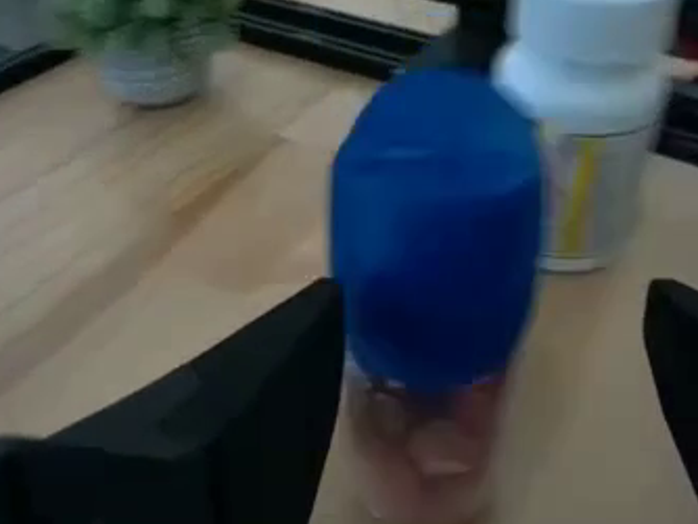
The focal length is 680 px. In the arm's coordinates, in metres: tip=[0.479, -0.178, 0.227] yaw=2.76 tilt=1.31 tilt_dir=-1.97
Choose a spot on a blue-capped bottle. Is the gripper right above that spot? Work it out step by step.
Blue-capped bottle: pixel (435, 168)
Spot straight below the gripper: (498, 354)
Offset right in the image ≈ -0.013 m
Offset up in the image ≈ 0.017 m
Image right, in the arm's axes = (cos(yaw), sin(yaw)) = (cos(2.76), sin(2.76)) = (-0.928, 0.372)
Image up, in the arm's axes = (-sin(yaw), cos(yaw)) = (-0.372, -0.928)
Move = offset right × image right + offset up × image up = -0.013 × (-0.928, 0.372) + 0.017 × (-0.372, -0.928) = (0.006, -0.021) m
New position = tip + move = (0.479, -0.178) + (0.006, -0.021) = (0.485, -0.199) m
Distance to move = √(0.006² + (-0.021)²) = 0.022 m
Lined up (within 0.02 m)? 0.022 ≥ 0.02, so no
